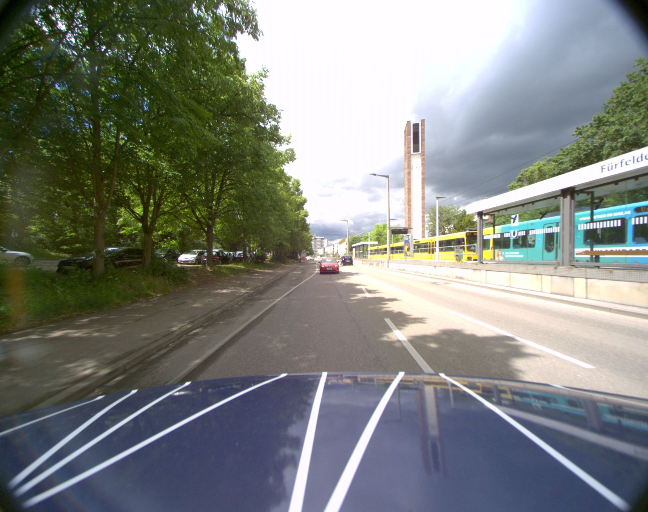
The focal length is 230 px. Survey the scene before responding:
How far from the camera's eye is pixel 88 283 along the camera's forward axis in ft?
24.5

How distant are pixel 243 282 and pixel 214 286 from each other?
7.71ft

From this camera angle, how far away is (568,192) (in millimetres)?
6635

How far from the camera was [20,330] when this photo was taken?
458 centimetres

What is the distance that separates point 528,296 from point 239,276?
52.3 feet

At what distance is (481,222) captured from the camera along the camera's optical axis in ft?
33.3

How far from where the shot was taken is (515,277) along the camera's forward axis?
27.4ft

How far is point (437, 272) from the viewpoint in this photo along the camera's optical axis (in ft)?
45.0

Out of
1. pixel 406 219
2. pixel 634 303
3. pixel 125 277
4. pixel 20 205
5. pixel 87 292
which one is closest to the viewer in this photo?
pixel 634 303

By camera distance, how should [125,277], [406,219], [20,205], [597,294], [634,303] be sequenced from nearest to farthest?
[634,303] < [597,294] < [125,277] < [20,205] < [406,219]

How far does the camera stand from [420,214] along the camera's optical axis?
57552 millimetres

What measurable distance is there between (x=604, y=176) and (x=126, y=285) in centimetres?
1415

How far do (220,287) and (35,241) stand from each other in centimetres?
3080

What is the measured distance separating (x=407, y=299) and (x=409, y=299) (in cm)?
6

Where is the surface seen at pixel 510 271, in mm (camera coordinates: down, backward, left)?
(475, -8567, -6968)

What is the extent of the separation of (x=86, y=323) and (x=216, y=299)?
3.50 m

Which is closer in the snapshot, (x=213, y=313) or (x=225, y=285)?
(x=213, y=313)

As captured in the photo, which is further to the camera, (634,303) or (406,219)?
(406,219)

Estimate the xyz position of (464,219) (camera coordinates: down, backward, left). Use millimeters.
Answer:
(-6102, -35178, -21475)

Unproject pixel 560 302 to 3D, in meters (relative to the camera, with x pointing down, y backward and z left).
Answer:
(1.28, -6.55, -6.77)

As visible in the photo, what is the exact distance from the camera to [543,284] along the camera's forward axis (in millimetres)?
7316

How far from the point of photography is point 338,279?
607 inches

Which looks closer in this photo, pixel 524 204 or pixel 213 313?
pixel 213 313
